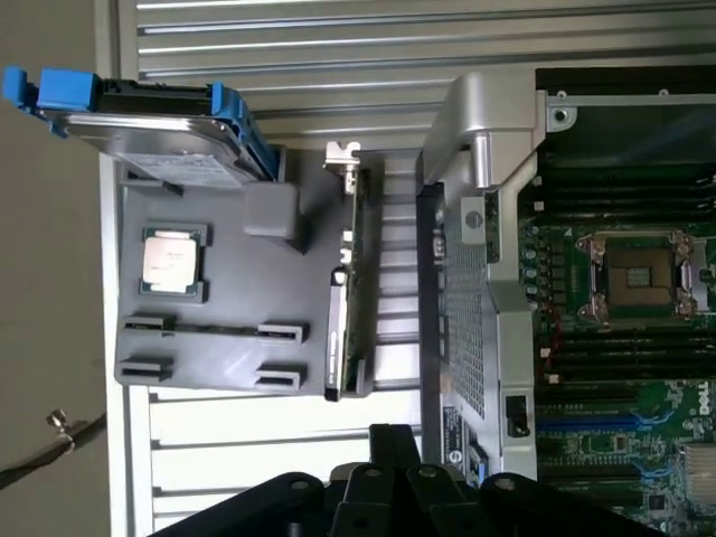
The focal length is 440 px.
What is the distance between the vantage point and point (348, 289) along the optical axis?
291 mm

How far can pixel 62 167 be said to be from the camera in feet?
4.181

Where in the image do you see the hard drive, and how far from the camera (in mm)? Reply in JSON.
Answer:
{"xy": [157, 123], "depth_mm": 229}

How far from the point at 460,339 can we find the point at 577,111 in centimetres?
14.9

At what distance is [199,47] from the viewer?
38.4 cm

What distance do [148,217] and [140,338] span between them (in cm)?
10.2

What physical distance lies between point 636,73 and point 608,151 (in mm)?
118

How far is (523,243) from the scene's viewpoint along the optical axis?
359 mm

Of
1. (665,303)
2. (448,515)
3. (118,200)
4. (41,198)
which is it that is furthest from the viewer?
(41,198)

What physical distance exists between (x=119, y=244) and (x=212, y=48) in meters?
0.190

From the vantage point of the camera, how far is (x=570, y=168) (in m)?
0.359

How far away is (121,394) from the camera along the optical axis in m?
0.372

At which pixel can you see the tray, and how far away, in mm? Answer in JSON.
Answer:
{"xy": [241, 291], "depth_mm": 371}

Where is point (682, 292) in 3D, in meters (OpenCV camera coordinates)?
(0.266, 0.015, 0.356)

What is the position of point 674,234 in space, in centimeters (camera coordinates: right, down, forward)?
(26.0, -3.2, 35.8)

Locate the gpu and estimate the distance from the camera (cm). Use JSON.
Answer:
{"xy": [350, 293], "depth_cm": 29.6}

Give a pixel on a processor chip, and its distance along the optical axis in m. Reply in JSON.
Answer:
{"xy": [175, 261], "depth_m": 0.356}

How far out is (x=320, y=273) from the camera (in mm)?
372

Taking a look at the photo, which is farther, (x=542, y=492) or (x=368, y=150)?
(x=368, y=150)

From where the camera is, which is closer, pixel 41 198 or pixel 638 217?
pixel 638 217

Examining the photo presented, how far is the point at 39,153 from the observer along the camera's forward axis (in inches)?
50.31
